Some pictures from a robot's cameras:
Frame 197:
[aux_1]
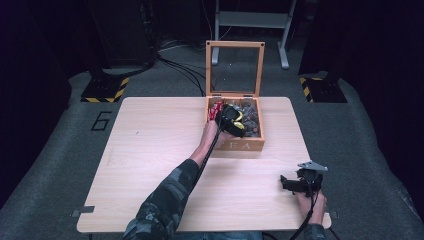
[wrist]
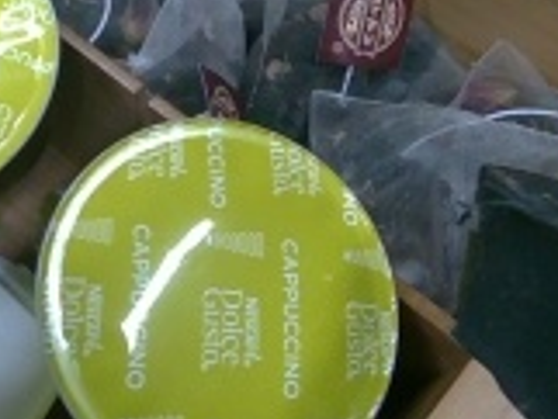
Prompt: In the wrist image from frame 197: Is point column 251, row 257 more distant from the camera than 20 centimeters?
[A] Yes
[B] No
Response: B

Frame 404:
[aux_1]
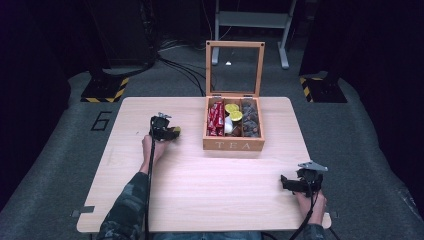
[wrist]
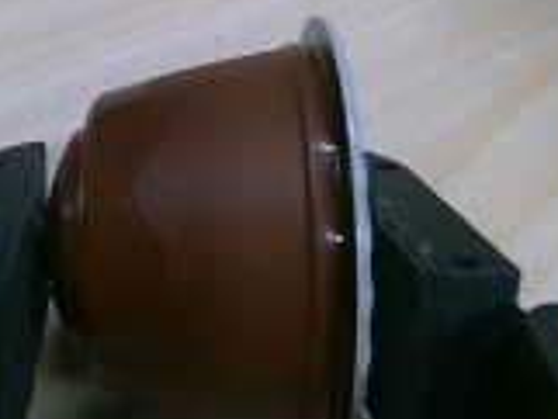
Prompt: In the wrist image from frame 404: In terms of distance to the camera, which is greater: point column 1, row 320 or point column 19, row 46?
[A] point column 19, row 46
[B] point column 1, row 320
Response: A

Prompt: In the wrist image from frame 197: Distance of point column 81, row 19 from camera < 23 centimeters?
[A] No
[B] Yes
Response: B

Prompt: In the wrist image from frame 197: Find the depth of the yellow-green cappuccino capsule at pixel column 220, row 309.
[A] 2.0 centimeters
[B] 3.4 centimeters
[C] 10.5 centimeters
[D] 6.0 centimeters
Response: C

